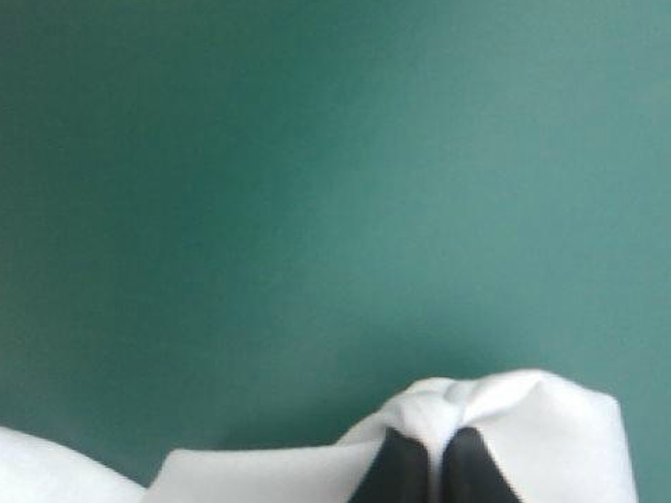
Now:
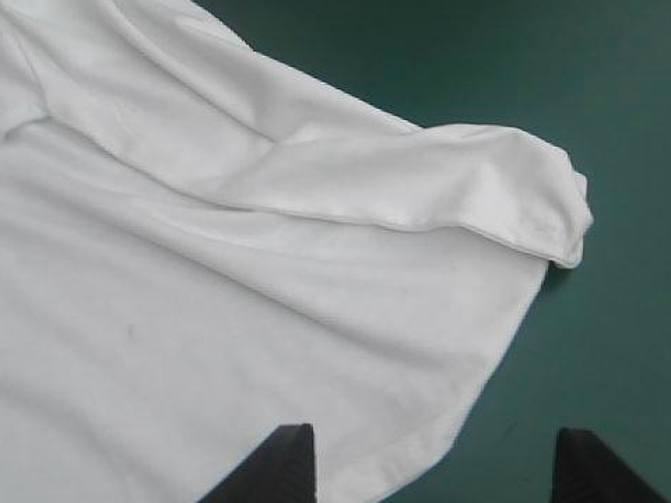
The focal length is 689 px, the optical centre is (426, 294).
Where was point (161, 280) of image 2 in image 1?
out of view
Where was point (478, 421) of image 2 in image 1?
out of view
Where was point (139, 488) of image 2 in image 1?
out of view
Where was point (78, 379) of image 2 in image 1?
out of view
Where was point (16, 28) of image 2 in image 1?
out of view
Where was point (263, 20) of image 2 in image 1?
out of view
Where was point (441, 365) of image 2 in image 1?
out of view
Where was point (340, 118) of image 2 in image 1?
out of view
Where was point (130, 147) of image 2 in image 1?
out of view
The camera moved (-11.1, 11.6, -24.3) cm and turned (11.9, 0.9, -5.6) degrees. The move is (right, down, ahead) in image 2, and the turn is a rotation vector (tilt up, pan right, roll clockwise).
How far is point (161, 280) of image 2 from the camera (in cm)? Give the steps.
Same point in image 1: out of view, so can't triangulate
Depth ≈ 38.0 cm
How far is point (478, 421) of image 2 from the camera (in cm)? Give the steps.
Same point in image 1: out of view, so can't triangulate
Depth ≈ 36.5 cm
